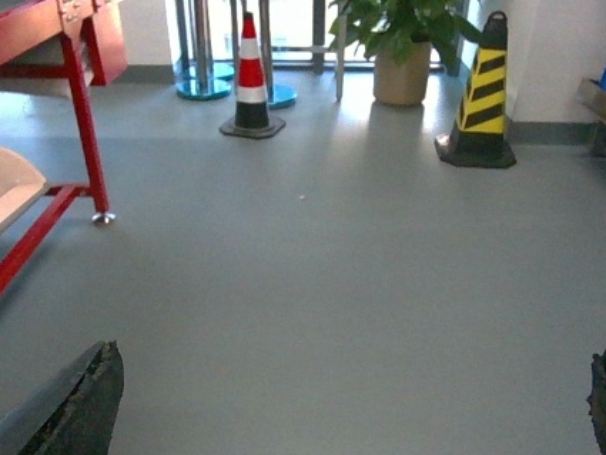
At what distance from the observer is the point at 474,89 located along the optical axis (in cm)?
250.6

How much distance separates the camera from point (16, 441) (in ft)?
0.238

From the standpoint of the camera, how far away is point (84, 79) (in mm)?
1915

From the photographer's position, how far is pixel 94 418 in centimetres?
8.6

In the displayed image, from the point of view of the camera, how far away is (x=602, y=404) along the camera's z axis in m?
0.095

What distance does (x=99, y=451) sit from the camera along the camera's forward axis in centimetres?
9.0

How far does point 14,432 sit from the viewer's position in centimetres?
7.4

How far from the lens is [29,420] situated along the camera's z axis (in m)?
0.076

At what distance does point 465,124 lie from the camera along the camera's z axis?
2.584 meters
